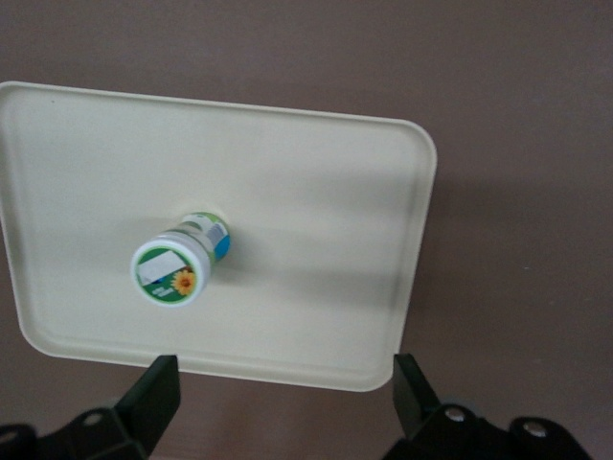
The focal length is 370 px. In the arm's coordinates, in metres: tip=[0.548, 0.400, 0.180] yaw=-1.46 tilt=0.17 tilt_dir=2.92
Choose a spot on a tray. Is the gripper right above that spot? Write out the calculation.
Tray: pixel (316, 241)
Going straight down, the gripper lands at: (312, 228)
Offset right in the image ≈ 0.004 m
Offset up in the image ≈ -0.012 m
Image right, in the arm's axes = (cos(yaw), sin(yaw)) = (cos(-1.46), sin(-1.46)) = (0.111, -0.994)
Image up, in the arm's axes = (-sin(yaw), cos(yaw)) = (0.994, 0.111)
Move = offset right × image right + offset up × image up = 0.004 × (0.111, -0.994) + (-0.012) × (0.994, 0.111) = (-0.011, -0.005) m
Target = tip + move = (0.548, 0.400) + (-0.011, -0.005) = (0.537, 0.395) m
Length of the move = √((-0.011)² + (-0.005)²) = 0.012 m
Lined up (within 0.02 m)? 0.012 < 0.02, so yes
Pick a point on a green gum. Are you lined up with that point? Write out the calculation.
Green gum: pixel (178, 262)
Going straight down, the gripper lands at: (312, 228)
Offset right in the image ≈ -0.086 m
Offset up in the image ≈ 0.006 m, after correcting for the viewing angle (in raw pixels, the point is below the landing spot)
Image right, in the arm's axes = (cos(yaw), sin(yaw)) = (cos(-1.46), sin(-1.46)) = (0.111, -0.994)
Image up, in the arm's axes = (-sin(yaw), cos(yaw)) = (0.994, 0.111)
Move = offset right × image right + offset up × image up = -0.086 × (0.111, -0.994) + 0.006 × (0.994, 0.111) = (-0.004, 0.086) m
Target = tip + move = (0.548, 0.400) + (-0.004, 0.086) = (0.544, 0.486) m
Length of the move = √((-0.004)² + 0.086²) = 0.086 m
Lined up (within 0.02 m)? 0.086 ≥ 0.02, so no
